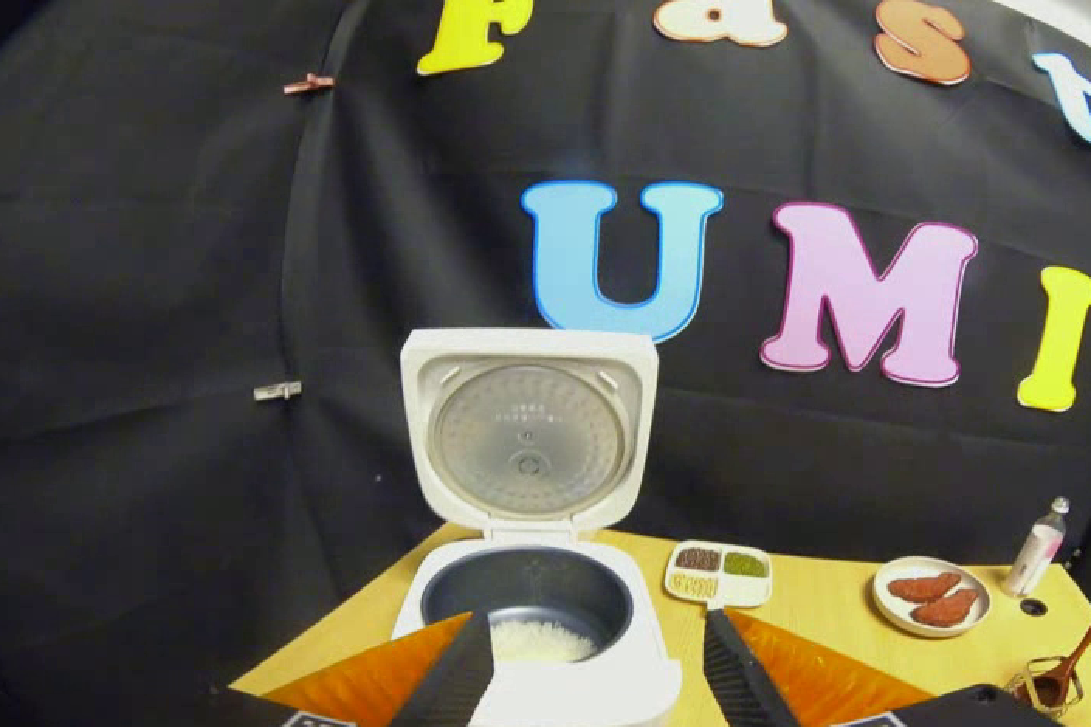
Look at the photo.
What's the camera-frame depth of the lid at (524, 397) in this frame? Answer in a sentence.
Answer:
The distance between the lens and the lid at (524, 397) is 0.465 meters.
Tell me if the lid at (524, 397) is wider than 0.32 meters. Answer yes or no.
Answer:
No.
